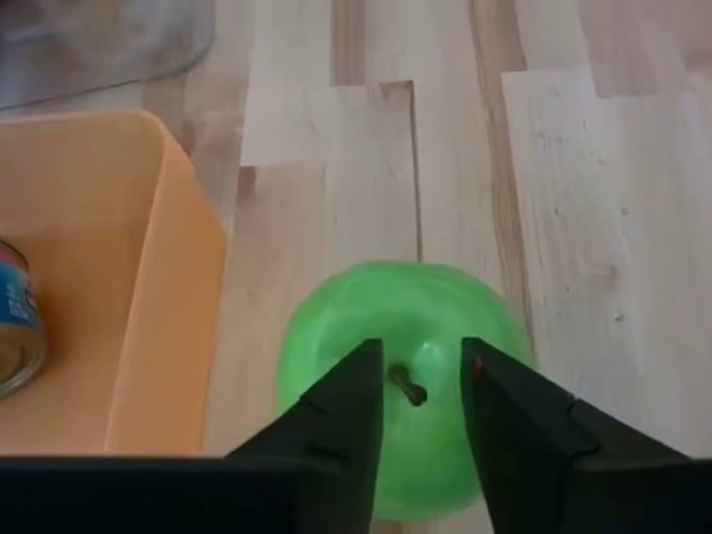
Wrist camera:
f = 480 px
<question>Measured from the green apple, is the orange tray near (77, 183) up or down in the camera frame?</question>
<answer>Up</answer>
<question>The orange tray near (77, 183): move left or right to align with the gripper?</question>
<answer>Right</answer>
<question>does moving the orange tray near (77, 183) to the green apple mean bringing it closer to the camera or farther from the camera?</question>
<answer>Closer</answer>
